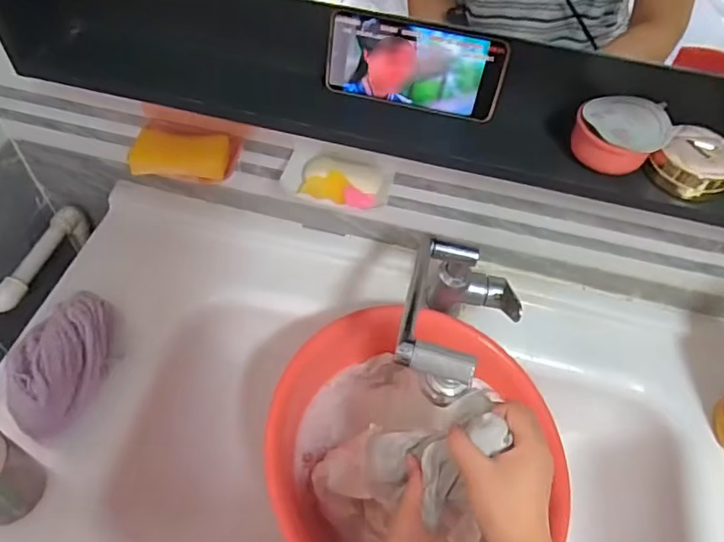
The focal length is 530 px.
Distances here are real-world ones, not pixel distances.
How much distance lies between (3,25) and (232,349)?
1.465 feet

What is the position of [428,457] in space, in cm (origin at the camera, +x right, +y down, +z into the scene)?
(6.1, 17.1, 48.3)

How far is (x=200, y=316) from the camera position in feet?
2.334

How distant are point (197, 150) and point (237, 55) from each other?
18.0 centimetres

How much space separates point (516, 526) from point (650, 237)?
0.422 meters

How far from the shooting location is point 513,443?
423 mm

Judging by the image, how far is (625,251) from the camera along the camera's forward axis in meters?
0.676

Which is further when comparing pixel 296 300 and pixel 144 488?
pixel 296 300

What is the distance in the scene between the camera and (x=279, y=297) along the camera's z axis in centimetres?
76.4

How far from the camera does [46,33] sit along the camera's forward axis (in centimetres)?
54.5

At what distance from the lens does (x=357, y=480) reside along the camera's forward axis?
1.955ft

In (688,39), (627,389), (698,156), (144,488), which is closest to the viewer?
(698,156)

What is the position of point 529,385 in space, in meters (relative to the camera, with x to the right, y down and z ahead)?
(0.222, 0.152, 0.699)

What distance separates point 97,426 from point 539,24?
32.78 inches

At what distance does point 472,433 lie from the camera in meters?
0.435

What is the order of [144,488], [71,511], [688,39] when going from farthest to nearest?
[688,39] → [144,488] → [71,511]

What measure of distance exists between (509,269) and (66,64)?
599 millimetres

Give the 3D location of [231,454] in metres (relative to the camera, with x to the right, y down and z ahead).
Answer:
(-0.176, 0.249, 0.713)

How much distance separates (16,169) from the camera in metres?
0.851

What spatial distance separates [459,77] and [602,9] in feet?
1.444

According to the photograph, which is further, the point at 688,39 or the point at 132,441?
the point at 688,39

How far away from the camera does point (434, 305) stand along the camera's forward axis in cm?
71.4

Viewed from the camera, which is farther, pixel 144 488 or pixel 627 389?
pixel 627 389
